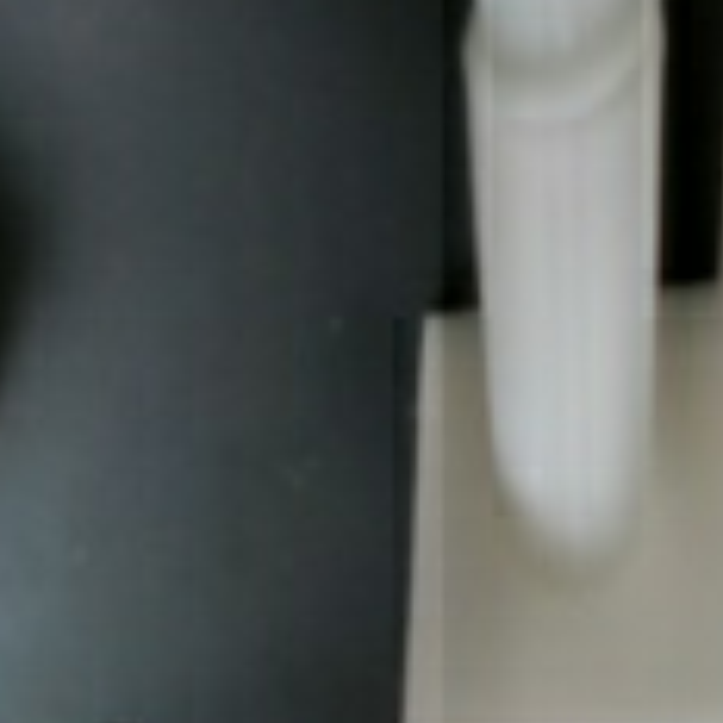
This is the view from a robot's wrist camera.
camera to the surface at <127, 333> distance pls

Approximately 110 mm.

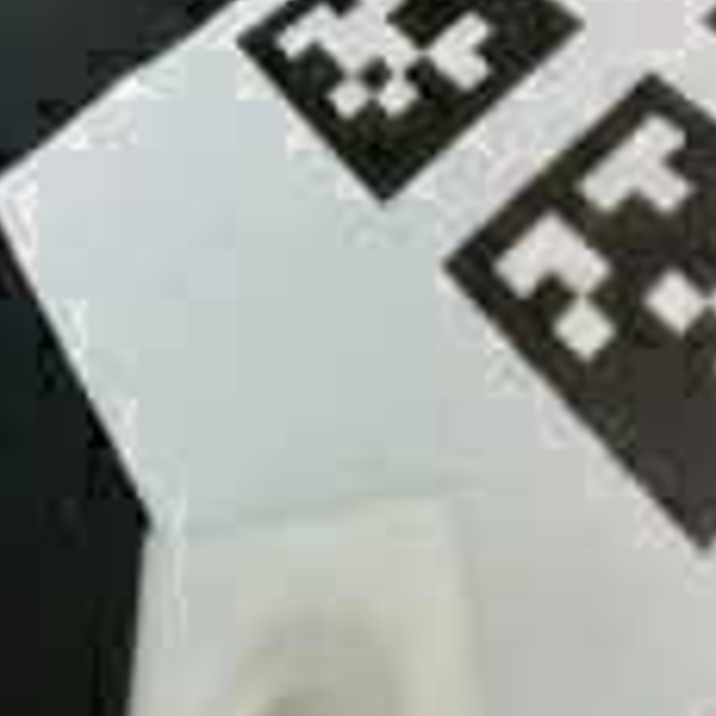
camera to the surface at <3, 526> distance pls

Approximately 139 mm.

